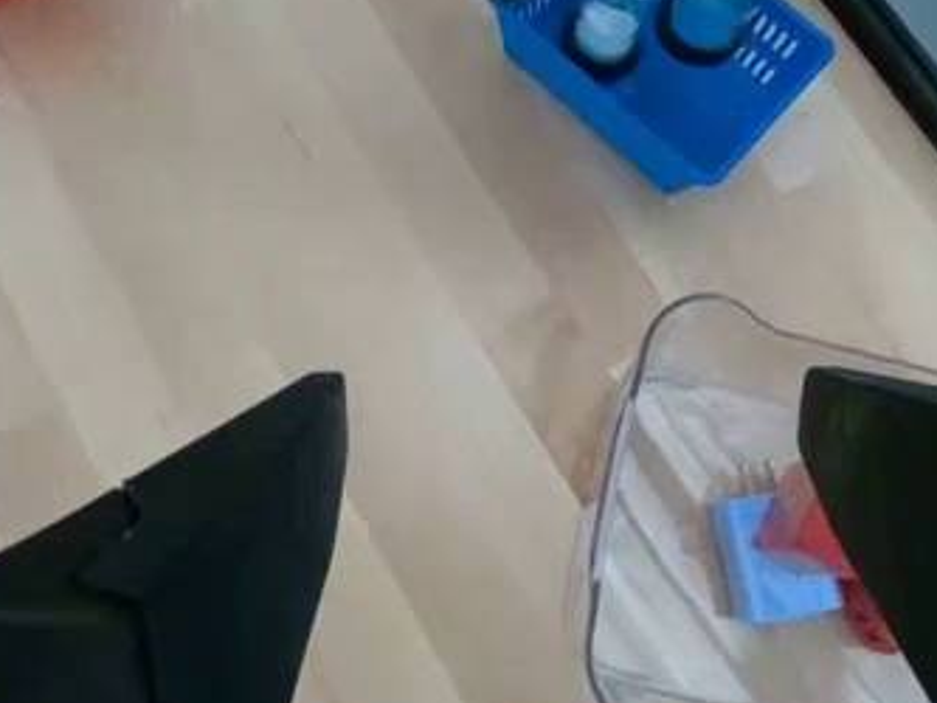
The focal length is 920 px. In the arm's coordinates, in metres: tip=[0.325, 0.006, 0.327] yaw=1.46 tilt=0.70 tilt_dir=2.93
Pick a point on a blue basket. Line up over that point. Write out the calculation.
Blue basket: at (702, 102)
Where the gripper would land: (462, 534)
Error right in the image: about 0.130 m
Error up in the image: about 0.235 m
Image right, in the arm's axes = (cos(yaw), sin(yaw)) = (cos(1.46), sin(1.46)) = (0.111, 0.994)
Image up, in the arm's axes = (-sin(yaw), cos(yaw)) = (-0.994, 0.111)
Move = error right * image right + error up * image up = 0.130 * (0.111, 0.994) + 0.235 * (-0.994, 0.111) = (-0.219, 0.155) m
Goal = tip + move = (0.325, 0.006) + (-0.219, 0.155) = (0.106, 0.161) m
Distance to move = sqrt((-0.219)^2 + 0.155^2) = 0.268 m
Lined up to begin with (within 0.02 m)? 0.268 >= 0.02, so no
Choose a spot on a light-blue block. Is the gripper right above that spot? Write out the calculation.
Light-blue block: at (780, 594)
Where the gripper would land: (462, 534)
Error right in the image: about 0.143 m
Error up in the image: about -0.026 m
Image right, in the arm's axes = (cos(yaw), sin(yaw)) = (cos(1.46), sin(1.46)) = (0.111, 0.994)
Image up, in the arm's axes = (-sin(yaw), cos(yaw)) = (-0.994, 0.111)
Move = error right * image right + error up * image up = 0.143 * (0.111, 0.994) + (-0.026) * (-0.994, 0.111) = (0.042, 0.139) m
Goal = tip + move = (0.325, 0.006) + (0.042, 0.139) = (0.367, 0.145) m
Distance to move = sqrt(0.042^2 + 0.139^2) = 0.145 m
Lined up (within 0.02 m)? 0.145 >= 0.02, so no
